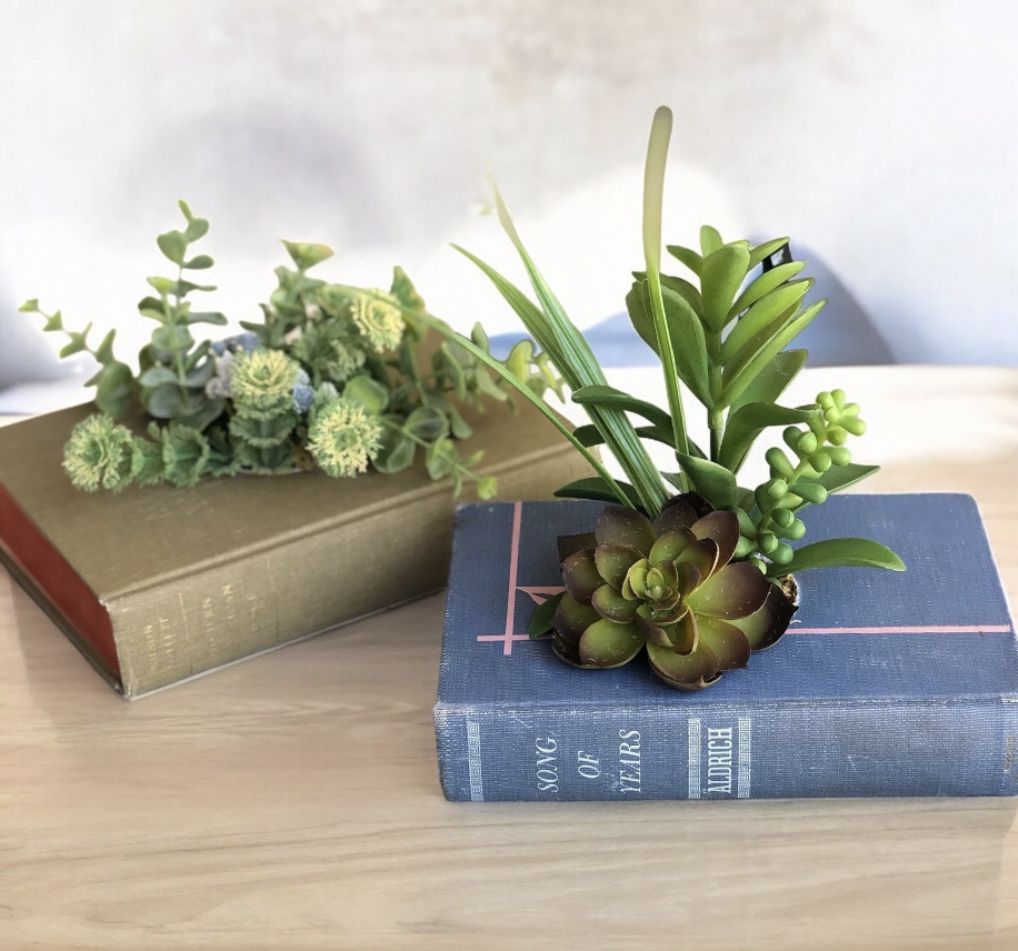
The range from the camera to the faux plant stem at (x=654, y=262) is 64.0cm.
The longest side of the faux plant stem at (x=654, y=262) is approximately 11.6cm.
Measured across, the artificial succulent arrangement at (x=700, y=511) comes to 16.1cm.
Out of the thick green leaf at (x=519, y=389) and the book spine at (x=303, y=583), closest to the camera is the thick green leaf.
